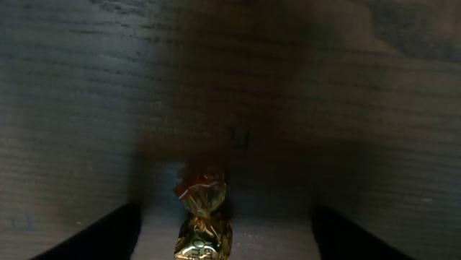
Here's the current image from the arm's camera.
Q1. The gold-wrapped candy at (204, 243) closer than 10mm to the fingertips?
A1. nope

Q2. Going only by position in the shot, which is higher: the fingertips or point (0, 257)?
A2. the fingertips

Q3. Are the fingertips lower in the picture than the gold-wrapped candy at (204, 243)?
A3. nope

